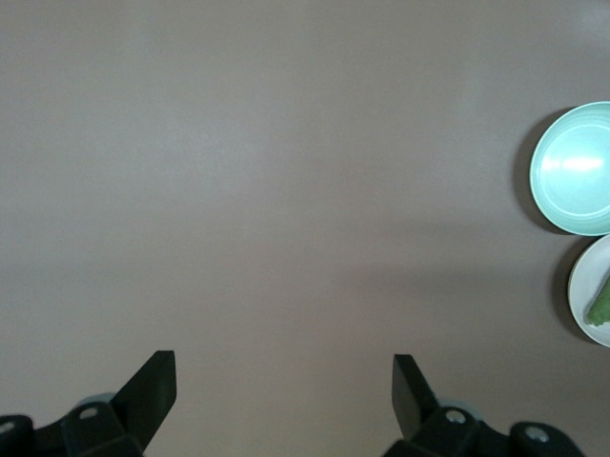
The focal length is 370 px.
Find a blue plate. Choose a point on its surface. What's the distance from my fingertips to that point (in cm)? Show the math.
Where the fingertips would meet: pixel (284, 372), depth ≈ 16.4 cm
Blue plate: pixel (570, 161), depth ≈ 56.5 cm
Forward = object depth - fingertip depth = 56.5 - 16.4 = 40.1 cm
Right of the fingertips ≈ 41.5 cm
Down from the fingertips ≈ -17.2 cm
Distance = √(forward² + right² + down²) = √(40.1² + 41.5² + (-17.2)²) = 60.2 cm
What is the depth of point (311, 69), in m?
0.562
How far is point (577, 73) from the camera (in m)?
0.555
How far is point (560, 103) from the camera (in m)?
0.561
